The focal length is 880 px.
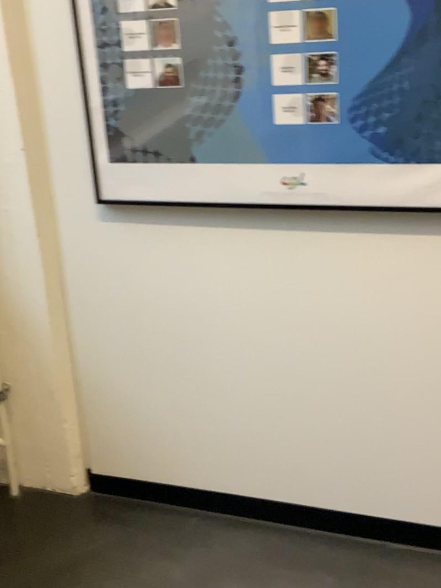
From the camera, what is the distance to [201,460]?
7.44 ft

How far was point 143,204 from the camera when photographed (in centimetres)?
202

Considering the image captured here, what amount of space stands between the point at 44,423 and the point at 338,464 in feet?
2.55

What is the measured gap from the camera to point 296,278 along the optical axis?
78.4 inches

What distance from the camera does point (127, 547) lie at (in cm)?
222

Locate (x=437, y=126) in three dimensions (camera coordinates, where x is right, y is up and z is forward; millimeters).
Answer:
(423, 329, 1737)

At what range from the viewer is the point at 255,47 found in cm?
179

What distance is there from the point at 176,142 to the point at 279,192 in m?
0.25

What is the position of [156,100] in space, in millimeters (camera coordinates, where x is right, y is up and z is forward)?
(-140, 421, 1900)

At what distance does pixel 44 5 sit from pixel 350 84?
71 cm

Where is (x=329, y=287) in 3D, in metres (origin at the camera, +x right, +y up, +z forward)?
(0.24, 0.02, 1.97)

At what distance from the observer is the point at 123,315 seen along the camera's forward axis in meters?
2.17

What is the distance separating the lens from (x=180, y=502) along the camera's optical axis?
7.68ft

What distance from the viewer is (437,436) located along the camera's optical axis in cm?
203

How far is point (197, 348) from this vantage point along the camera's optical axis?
2.14 m
